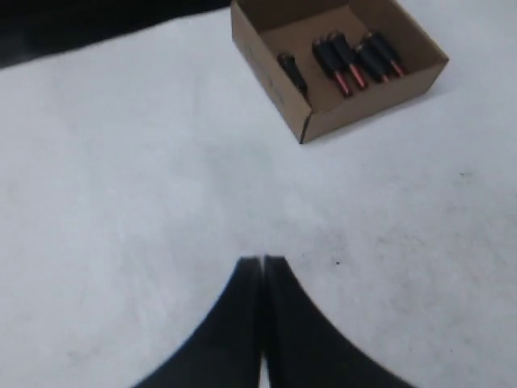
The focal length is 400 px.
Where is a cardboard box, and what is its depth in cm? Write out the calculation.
Position in the image: (268, 27)
Endpoints: (256, 76), (408, 14)
Apparent size = sqrt((408 - 256)**2 + (76 - 14)**2) = 164 px
Real size ~ 19.1 cm
Depth = focal length * real size / apparent size = 400 * 19.1 / 164 = 46.6 cm
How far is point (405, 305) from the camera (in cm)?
34.2
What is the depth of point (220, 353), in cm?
7.0
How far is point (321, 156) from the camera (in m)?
0.415
